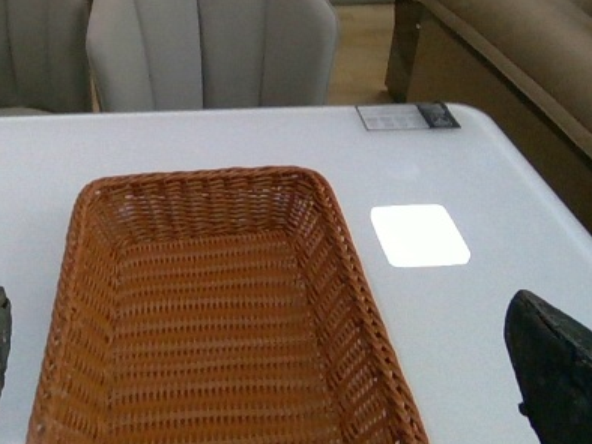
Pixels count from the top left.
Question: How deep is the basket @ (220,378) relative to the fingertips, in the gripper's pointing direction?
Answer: about 25.0 cm

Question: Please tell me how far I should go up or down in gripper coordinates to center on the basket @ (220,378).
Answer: down 30.8 cm

